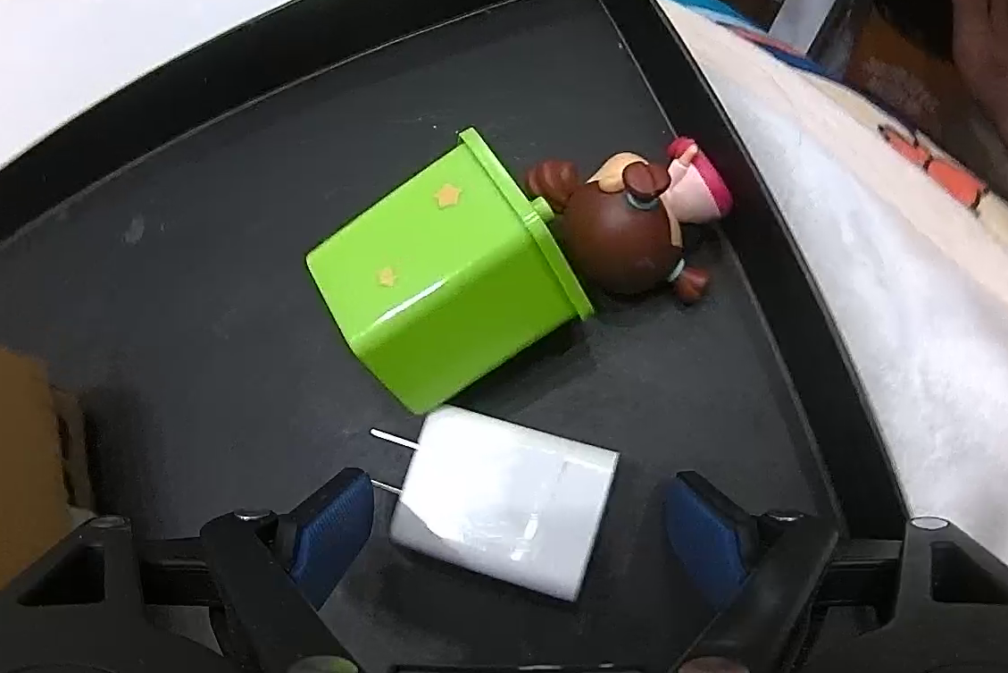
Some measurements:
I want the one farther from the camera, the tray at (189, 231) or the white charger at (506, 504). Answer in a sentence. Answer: Of the tray at (189, 231) and the white charger at (506, 504), the one farther from the camera is the tray.
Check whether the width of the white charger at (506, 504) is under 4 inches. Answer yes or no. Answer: yes
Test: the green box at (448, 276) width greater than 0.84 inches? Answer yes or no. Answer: yes
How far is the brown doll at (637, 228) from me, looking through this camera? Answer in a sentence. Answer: Seen from the camera, the brown doll at (637, 228) lies at a depth of 6 inches.
